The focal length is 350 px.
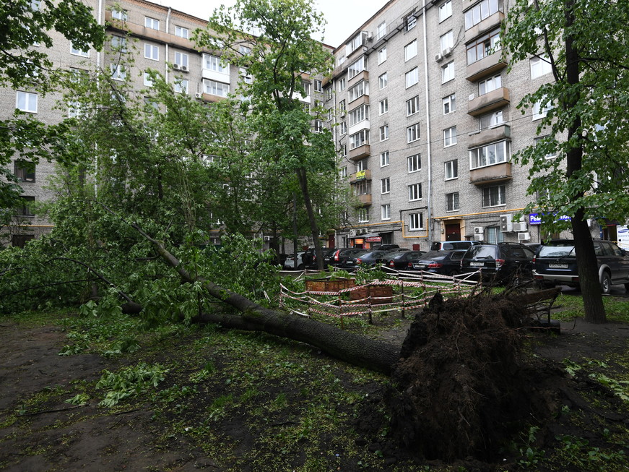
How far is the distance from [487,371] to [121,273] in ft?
29.5

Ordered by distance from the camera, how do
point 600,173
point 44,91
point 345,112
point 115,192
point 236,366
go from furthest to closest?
point 345,112, point 115,192, point 44,91, point 600,173, point 236,366

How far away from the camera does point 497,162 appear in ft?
81.7

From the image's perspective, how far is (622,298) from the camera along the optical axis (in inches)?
389

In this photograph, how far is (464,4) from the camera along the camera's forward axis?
27332 millimetres

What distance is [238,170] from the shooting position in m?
18.5

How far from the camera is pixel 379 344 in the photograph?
440 cm

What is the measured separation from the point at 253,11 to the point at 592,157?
1484 cm

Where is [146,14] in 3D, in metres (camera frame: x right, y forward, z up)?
(-16.84, 36.14, 22.35)

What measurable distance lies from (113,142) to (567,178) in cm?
1420

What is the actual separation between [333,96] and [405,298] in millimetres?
38572

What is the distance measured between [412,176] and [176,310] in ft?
95.1

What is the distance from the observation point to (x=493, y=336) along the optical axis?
3.22m

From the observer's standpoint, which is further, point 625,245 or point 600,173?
point 625,245

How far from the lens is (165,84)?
15612 mm

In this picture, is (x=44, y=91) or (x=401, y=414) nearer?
(x=401, y=414)

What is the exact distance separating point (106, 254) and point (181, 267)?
4282mm

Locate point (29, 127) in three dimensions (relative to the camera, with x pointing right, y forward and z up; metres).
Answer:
(-5.39, 6.89, 2.05)

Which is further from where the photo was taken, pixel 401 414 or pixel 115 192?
pixel 115 192

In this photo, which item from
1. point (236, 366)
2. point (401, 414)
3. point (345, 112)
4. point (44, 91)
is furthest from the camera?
point (345, 112)

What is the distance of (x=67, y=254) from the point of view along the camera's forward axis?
979cm

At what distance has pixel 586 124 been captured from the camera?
5.82m

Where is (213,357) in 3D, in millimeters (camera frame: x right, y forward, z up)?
(-1560, 5510, -1879)
